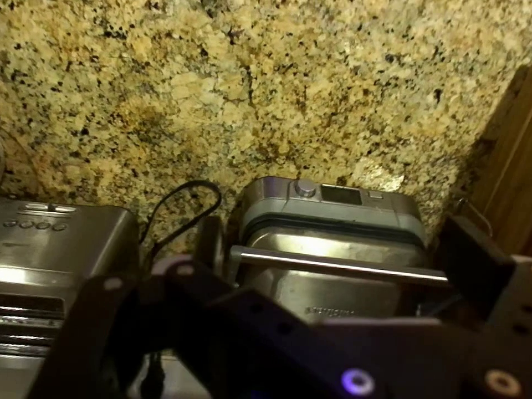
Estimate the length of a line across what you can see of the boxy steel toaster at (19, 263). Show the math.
Real span ≈ 24.8 cm
Edges: (13, 367), (24, 201)
Span in the image = √((24 − 13)² + (367 − 201)²) = 166 px
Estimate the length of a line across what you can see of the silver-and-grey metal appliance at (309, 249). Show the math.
Real span ≈ 27.9 cm
Edges: (239, 239), (427, 268)
Span in the image = √((427 − 239)² + (268 − 239)²) = 190 px
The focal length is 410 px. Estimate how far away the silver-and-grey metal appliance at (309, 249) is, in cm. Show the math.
Distance = focal length × real span ÷ span in the image = 410 × 27.9 ÷ 190 = 60.2 cm
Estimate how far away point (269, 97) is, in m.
0.611
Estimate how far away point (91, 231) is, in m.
0.618
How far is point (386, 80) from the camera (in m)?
0.604
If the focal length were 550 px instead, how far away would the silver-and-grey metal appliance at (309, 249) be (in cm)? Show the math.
Distance = focal length × real span ÷ span in the image = 550 × 27.9 ÷ 190 = 80.8 cm
